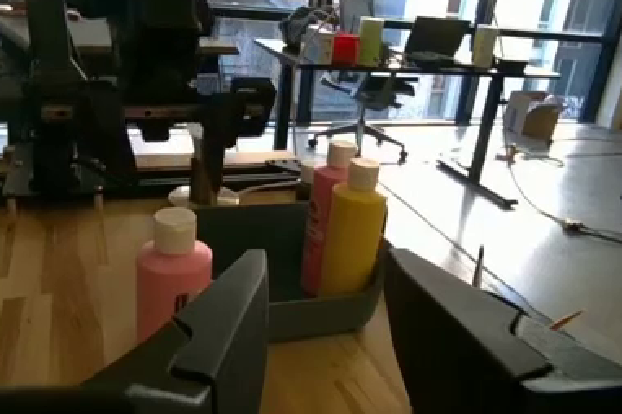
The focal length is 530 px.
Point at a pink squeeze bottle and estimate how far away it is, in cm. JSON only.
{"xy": [331, 175], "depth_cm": 50.7}
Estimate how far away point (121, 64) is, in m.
0.402
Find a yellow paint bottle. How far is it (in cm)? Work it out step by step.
Pixel: (352, 232)
Edge pixels: (343, 294), (366, 159)
Size in the image = sqrt((366 - 343)^2 + (294 - 159)^2) = 137 px
Real size ≈ 13.0 cm
Depth = focal length * real size / size in the image = 530 * 13.0 / 137 = 50.3 cm
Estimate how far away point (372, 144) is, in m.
3.854
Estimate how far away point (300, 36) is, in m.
2.612
